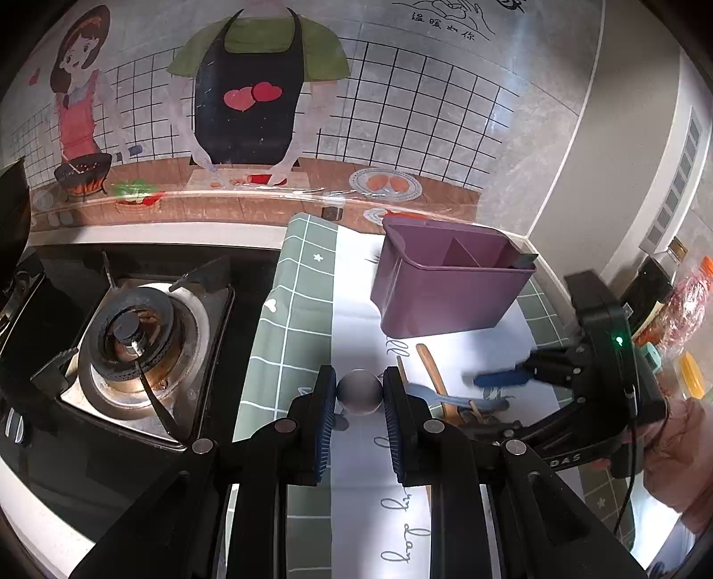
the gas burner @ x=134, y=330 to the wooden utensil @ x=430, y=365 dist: 12.4 inches
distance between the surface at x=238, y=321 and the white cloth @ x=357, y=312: 5.4 inches
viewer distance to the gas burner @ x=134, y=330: 7.9 inches
